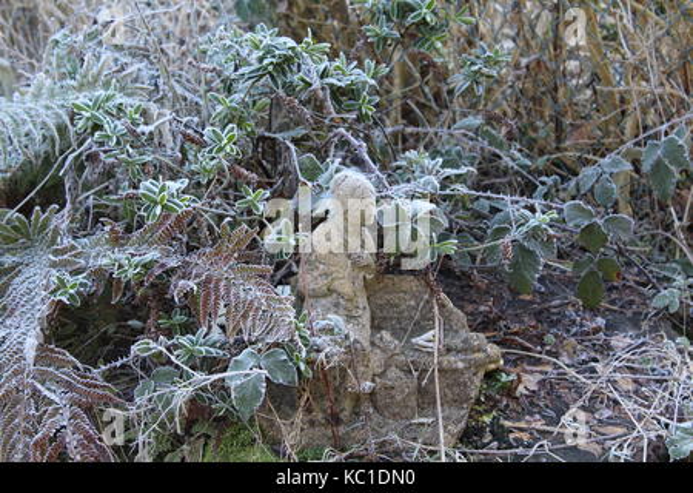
Can you tell me which is farther away, the frost covered leaf at 247,382 or pixel 636,130?
Pixel 636,130
what is distance of the weathered stone statue at 376,344 to the camera
1.6 metres
What's the depth of pixel 202,301 in this frame?
1.5 metres
what depth is the dried brown fern at 233,290 at
1.5 metres
What is the distance between the camera and the green leaf at 248,395?
1.5 metres
